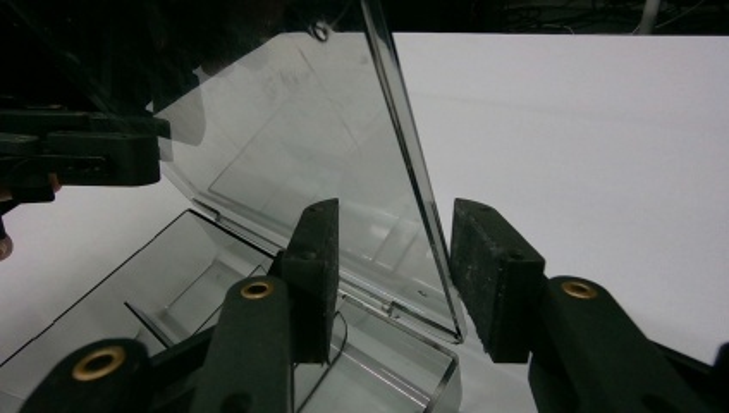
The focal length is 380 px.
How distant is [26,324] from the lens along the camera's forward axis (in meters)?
0.259

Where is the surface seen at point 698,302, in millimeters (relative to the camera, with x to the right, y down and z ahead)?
(146, 42, 161)

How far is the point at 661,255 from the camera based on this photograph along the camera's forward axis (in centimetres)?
17.9

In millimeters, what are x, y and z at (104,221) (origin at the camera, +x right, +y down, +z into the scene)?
(-230, 13, 328)

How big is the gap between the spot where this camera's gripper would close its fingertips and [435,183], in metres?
0.150

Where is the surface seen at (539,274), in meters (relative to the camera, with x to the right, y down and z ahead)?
(0.032, 0.013, 0.068)

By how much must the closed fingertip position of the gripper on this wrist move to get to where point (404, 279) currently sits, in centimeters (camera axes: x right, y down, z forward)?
(0.4, 1.6, 0.4)

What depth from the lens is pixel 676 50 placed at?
0.293m

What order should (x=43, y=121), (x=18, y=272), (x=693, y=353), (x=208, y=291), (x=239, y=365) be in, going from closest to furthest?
(x=239, y=365) < (x=693, y=353) < (x=43, y=121) < (x=208, y=291) < (x=18, y=272)

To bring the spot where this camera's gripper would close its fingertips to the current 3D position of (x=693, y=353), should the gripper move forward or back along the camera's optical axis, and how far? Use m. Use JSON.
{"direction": "forward", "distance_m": 0.036}

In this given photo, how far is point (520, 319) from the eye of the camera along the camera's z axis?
71 millimetres

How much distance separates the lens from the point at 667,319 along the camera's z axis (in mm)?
159

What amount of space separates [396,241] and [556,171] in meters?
0.179

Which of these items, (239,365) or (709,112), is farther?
(709,112)

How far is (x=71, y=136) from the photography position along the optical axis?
157 millimetres

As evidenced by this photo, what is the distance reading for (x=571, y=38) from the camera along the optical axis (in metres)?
0.344

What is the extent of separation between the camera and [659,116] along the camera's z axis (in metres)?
0.247

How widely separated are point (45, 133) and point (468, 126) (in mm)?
265

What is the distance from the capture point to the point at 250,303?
6.0 cm

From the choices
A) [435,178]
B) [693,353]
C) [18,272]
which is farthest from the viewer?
[18,272]

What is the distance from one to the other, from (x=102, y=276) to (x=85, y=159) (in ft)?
0.511

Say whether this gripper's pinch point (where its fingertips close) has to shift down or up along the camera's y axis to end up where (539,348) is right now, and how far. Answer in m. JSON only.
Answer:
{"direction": "down", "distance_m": 0.020}

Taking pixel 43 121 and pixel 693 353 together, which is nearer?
pixel 693 353

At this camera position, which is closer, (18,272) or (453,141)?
(453,141)

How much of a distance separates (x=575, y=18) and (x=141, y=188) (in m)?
2.000

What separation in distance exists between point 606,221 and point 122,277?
0.267 metres
